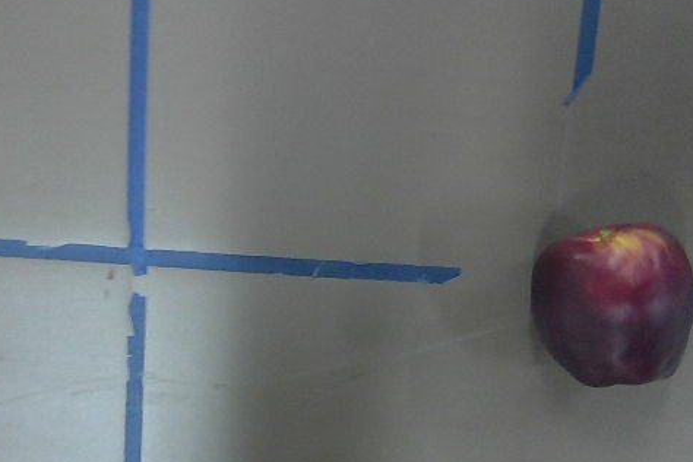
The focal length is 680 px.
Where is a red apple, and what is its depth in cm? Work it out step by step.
Location: (611, 291)
Opposite edges: (607, 226), (620, 383)
Size in pixels = √((620 - 607)² + (383 - 226)²) = 158 px
True size ≈ 8.0 cm
Distance from the camera = focal length · true size / size in pixels = 680 · 8.0 / 158 = 34.4 cm
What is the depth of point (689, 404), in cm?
40.1
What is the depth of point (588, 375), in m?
0.350
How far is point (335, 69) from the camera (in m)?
0.374
